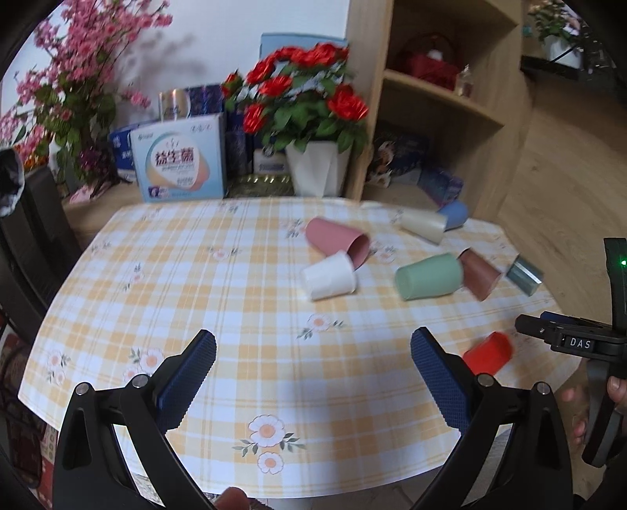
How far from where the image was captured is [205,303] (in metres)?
0.335

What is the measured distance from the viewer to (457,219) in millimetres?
558

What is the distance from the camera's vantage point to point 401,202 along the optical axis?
731 mm

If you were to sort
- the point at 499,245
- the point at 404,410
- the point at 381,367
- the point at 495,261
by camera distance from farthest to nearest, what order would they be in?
the point at 499,245 > the point at 495,261 > the point at 381,367 > the point at 404,410

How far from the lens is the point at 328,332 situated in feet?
1.053

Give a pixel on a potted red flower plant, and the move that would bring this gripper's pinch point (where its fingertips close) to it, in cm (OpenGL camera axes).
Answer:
(310, 118), offset (-0.3, 31.2, -28.3)

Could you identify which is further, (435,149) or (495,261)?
(435,149)

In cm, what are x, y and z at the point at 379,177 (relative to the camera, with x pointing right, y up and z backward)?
(23.4, 28.5, -77.7)

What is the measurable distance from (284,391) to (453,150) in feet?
2.986

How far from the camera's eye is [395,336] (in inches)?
12.68

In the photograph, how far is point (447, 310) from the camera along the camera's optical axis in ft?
1.204

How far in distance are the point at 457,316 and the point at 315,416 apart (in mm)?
288

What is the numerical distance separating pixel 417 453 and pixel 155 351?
0.354m

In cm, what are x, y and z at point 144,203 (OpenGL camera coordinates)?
(-47.2, 16.0, -55.0)

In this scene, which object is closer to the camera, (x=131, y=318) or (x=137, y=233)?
(x=131, y=318)

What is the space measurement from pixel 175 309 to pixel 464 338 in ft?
1.499

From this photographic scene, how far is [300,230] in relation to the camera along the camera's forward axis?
1.634ft

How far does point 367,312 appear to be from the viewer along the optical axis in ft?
1.158
